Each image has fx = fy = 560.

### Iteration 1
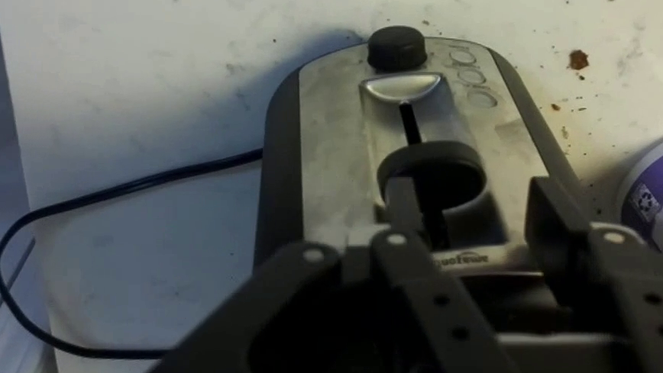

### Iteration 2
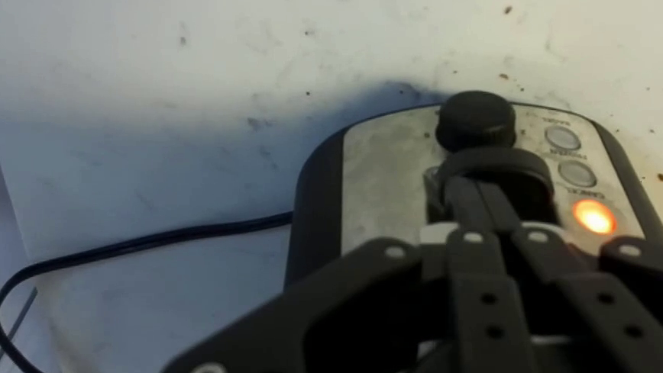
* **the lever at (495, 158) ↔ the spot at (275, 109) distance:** 10.9cm
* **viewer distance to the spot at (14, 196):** 29.5cm
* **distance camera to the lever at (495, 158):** 17.7cm
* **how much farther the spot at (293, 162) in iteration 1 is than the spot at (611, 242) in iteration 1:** 11.2cm
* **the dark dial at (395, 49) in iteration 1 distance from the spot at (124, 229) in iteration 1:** 23.5cm
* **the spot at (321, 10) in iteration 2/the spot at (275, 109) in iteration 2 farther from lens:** The spot at (275, 109) in iteration 2
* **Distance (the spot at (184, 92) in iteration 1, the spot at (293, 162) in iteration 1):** 12.4cm
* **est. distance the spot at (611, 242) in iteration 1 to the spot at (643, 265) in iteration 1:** 1.0cm
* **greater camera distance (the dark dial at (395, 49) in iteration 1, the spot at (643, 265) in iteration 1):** The dark dial at (395, 49) in iteration 1
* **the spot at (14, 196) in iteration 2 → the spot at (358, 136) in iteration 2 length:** 18.5cm
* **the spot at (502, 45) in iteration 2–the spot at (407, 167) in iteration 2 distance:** 6.9cm
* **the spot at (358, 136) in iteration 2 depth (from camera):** 22.2cm
